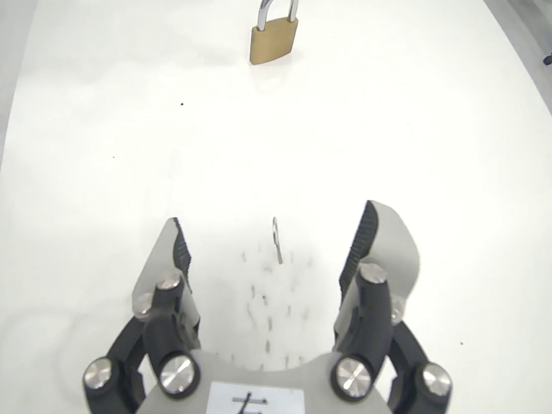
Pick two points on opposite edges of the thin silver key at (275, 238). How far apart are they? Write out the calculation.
Physical size: about 3.4 cm
Edge pixels: (273, 217), (279, 263)
Size in the image = sqrt((279 - 273)^2 + (263 - 217)^2) = 46 px
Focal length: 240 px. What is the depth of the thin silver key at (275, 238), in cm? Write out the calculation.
Depth = focal length * physical size / size in the image = 240 * 3.4 / 46 = 17.7 cm
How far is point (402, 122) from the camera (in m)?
0.222
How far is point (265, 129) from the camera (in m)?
0.202
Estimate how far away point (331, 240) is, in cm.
17.9
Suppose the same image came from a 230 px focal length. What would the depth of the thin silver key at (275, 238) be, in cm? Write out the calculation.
Depth = focal length * physical size / size in the image = 230 * 3.4 / 46 = 17.0 cm
